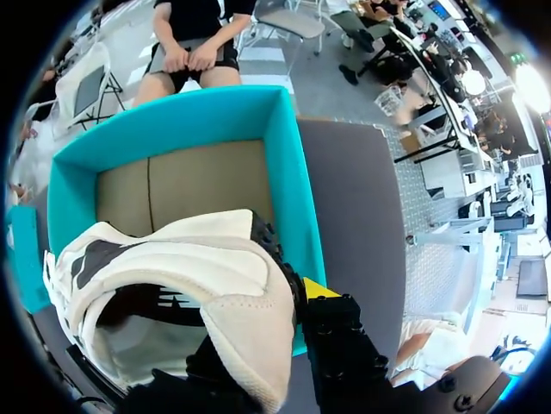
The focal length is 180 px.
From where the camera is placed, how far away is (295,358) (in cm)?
29.1

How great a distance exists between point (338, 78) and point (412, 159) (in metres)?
1.114

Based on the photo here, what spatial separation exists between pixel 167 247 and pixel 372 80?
230.8 centimetres

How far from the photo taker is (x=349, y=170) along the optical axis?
356mm

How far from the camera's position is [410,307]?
4.666 ft

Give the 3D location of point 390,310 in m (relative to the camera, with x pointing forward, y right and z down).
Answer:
(0.369, 0.267, 0.255)

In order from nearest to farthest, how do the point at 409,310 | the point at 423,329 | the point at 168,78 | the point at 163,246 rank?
the point at 163,246 < the point at 168,78 < the point at 423,329 < the point at 409,310

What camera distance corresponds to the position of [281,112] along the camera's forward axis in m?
0.188

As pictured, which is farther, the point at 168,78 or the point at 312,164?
the point at 168,78

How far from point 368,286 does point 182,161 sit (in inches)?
17.25

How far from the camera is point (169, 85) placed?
1.526ft

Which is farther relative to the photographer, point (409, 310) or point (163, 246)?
point (409, 310)

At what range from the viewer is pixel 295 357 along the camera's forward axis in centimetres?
29.1

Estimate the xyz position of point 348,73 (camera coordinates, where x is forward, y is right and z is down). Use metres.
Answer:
(1.396, 0.620, -1.430)

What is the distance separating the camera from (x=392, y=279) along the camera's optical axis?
1.220ft

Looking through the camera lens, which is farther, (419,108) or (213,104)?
(419,108)

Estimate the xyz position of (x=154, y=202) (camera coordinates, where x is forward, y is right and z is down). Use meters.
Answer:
(0.239, -0.220, -0.016)

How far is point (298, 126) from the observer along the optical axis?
1.088ft

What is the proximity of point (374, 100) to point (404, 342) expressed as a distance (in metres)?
2.043

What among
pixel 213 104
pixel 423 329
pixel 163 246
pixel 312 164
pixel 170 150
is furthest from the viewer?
pixel 423 329

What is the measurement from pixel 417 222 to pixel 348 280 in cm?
163.9

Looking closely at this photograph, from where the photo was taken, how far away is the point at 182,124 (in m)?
0.188

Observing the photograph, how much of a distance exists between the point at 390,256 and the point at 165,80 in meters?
0.944
